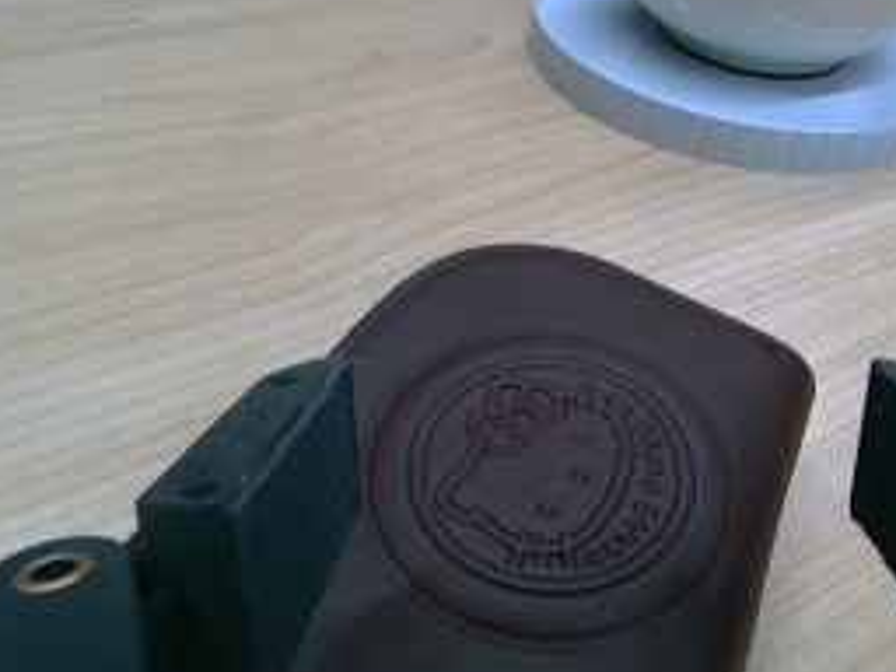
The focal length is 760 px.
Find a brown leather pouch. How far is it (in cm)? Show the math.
Pixel: (582, 411)
Opposite edges: (366, 497), (767, 562)
Apparent size = √((767 - 366)² + (562 - 497)²) = 406 px
Real size ≈ 6.7 cm
Depth = focal length × real size / apparent size = 760 × 6.7 / 406 = 12.5 cm
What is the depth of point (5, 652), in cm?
5.4
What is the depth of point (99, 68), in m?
0.261
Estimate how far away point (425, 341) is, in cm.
14.5
